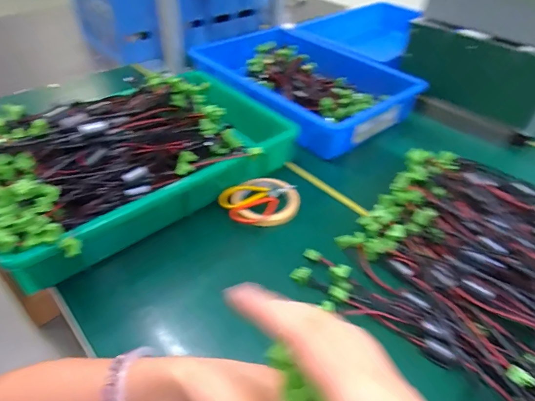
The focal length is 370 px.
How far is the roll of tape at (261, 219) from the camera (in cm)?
56.8
